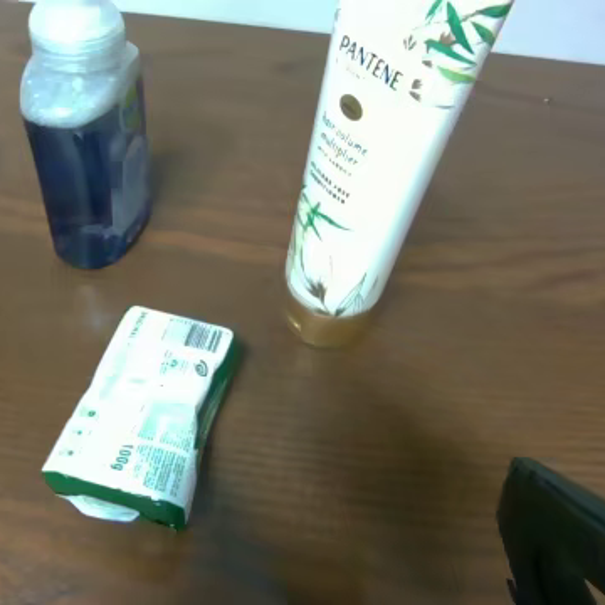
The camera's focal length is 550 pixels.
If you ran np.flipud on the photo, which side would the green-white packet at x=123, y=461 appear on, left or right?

left

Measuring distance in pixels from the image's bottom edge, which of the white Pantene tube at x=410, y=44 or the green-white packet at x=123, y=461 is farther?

the white Pantene tube

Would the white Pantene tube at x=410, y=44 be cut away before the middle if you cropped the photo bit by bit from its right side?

yes

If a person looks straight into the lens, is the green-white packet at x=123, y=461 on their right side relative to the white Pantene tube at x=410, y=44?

yes

